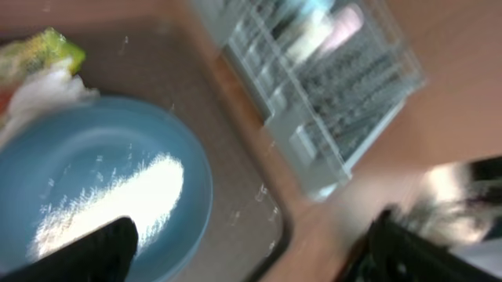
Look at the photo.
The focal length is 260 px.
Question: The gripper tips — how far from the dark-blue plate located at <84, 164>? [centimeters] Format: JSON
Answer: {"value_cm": 27.2}

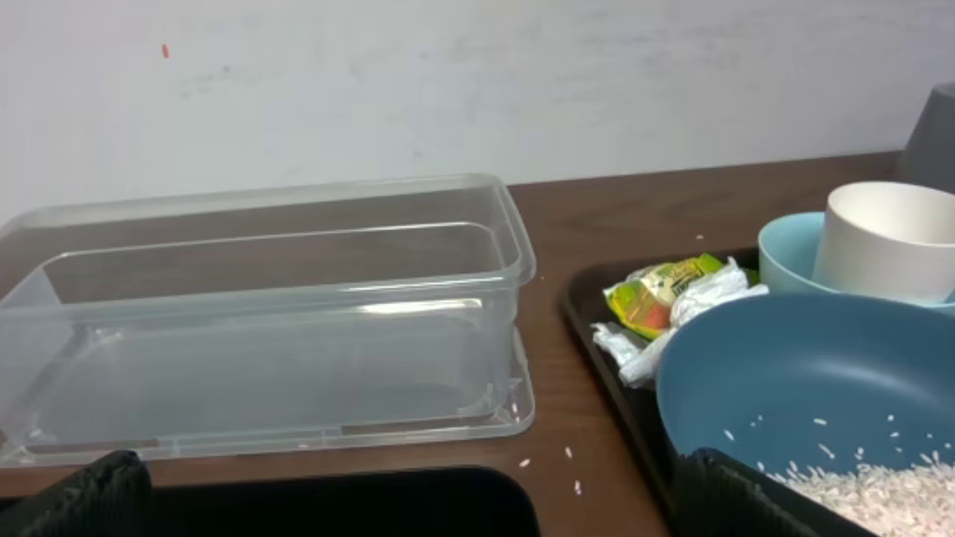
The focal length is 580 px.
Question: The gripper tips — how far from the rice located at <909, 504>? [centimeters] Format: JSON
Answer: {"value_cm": 28.2}

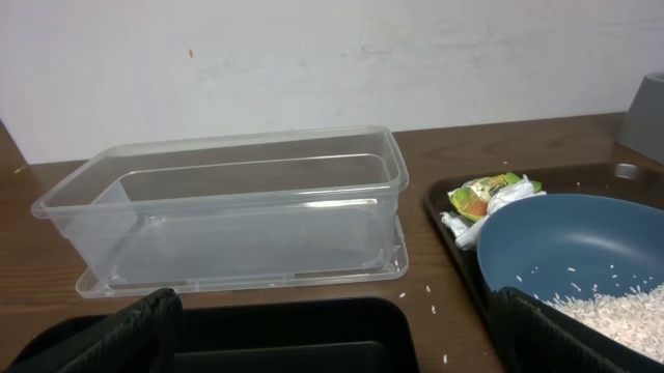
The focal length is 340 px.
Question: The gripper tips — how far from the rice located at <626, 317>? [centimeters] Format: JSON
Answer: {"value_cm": 28.2}

